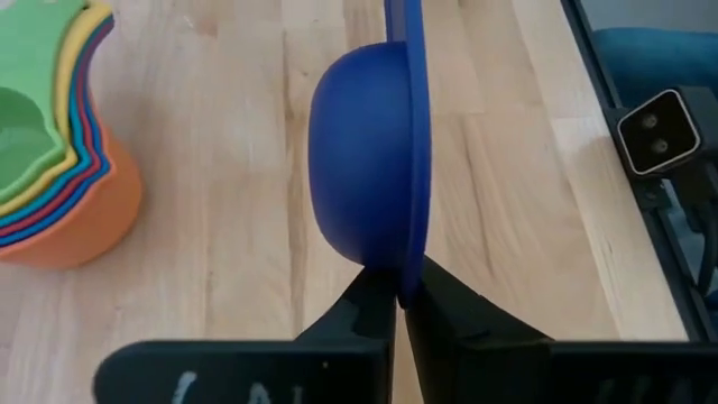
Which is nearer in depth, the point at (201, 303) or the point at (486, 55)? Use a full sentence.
Of the point at (201, 303) and the point at (486, 55), the shallower in depth is the point at (201, 303).

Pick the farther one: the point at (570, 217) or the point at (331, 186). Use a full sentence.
As for the point at (570, 217) and the point at (331, 186), the farther away is the point at (570, 217).

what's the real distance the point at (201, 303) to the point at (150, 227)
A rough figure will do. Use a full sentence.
Measured in 3D, the distance from the point at (201, 303) to the point at (150, 227) is 0.05 m.

